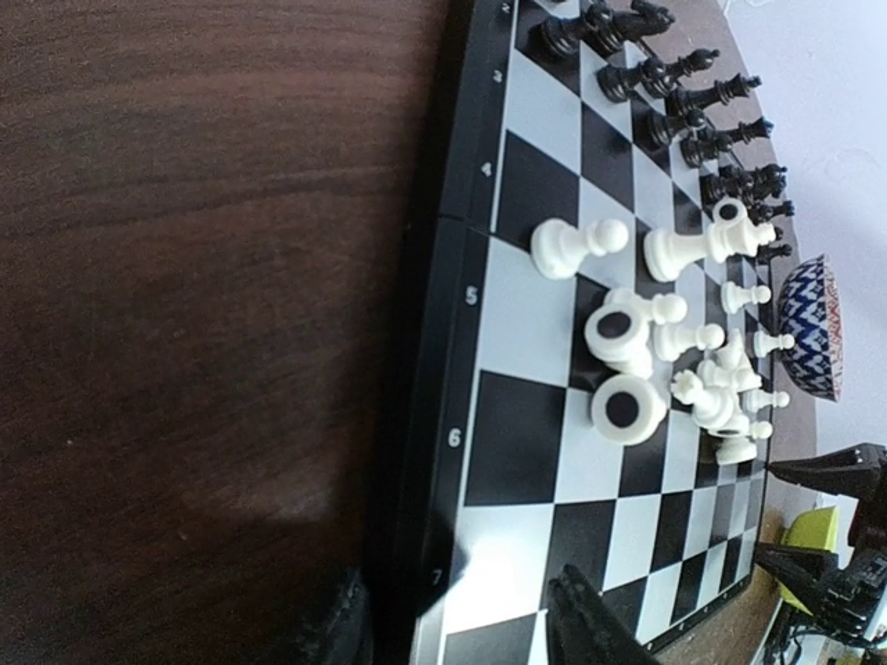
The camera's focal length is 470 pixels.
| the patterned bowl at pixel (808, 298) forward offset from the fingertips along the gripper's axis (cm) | 19.0 |
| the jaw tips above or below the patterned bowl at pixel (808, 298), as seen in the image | below |
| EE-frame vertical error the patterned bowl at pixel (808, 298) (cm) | 1.0 up |
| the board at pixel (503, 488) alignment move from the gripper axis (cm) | 1.0 to the right, then 1.0 up |
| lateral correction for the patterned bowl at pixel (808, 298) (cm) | 24.2 to the right |
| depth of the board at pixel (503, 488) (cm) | 10.9 |
